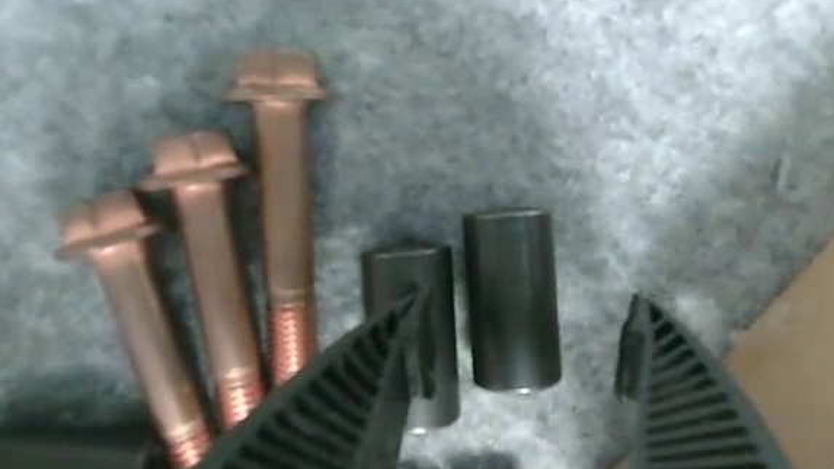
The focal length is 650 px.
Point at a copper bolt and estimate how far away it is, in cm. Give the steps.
Location: (105, 229)
Edges: (86, 203), (203, 413)
Size in the image = √((203 − 86)² + (413 − 203)²) = 240 px
True size ≈ 4.3 cm
Depth = focal length × true size / size in the image = 650 × 4.3 / 240 = 11.6 cm
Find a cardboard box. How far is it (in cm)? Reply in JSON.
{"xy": [833, 364], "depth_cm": 12.4}
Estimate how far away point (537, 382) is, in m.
0.124
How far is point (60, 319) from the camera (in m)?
0.121
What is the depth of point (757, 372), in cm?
13.5
